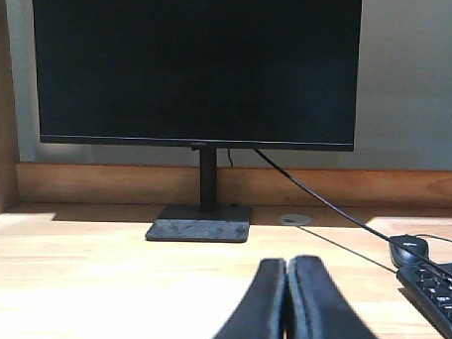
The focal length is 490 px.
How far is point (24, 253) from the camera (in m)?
0.76
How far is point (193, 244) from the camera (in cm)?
81.7
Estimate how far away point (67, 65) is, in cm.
80.6
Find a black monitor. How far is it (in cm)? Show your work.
Position in the image: (195, 48)
Endpoints: (36, 91), (355, 102)
Size in pixels = sqrt((355 - 36)**2 + (102 - 91)**2) = 319 px
Real size ~ 52.8 cm
Depth = focal length * real size / size in pixels = 490 * 52.8 / 319 = 81.1 cm
